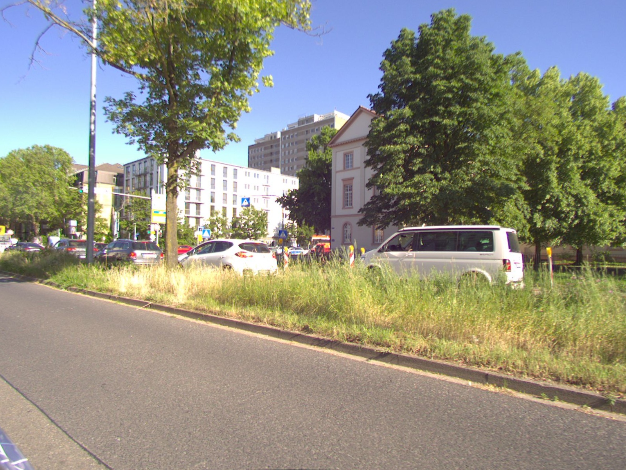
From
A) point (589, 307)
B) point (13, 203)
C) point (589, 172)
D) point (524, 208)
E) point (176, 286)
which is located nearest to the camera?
point (589, 307)

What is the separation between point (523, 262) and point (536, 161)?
111 ft

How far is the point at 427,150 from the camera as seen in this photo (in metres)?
24.4

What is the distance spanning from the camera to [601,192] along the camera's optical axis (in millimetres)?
36752

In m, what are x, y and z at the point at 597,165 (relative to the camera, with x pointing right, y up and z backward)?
(26.02, 6.15, -36.90)

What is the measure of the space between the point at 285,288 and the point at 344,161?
3728cm

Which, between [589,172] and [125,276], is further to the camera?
[589,172]

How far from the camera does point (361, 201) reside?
1608 inches

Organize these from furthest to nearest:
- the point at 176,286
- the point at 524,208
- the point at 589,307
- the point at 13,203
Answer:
1. the point at 13,203
2. the point at 524,208
3. the point at 176,286
4. the point at 589,307

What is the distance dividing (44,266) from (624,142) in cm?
4491

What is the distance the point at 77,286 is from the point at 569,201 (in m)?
37.5

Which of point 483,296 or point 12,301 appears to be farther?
point 12,301

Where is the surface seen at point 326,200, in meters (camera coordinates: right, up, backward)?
(1.59, 4.07, -47.25)

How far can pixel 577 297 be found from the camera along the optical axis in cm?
510

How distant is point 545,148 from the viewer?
3672 cm

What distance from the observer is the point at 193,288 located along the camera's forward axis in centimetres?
880

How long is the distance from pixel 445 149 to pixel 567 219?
16455 millimetres

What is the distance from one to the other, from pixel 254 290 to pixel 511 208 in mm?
27397

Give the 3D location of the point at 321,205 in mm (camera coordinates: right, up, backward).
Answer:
(955, 3414, -45982)

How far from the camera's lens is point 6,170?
73376mm

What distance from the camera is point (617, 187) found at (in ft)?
122

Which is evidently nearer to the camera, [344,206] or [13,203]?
[344,206]

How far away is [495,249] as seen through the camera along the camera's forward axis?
33.7 ft
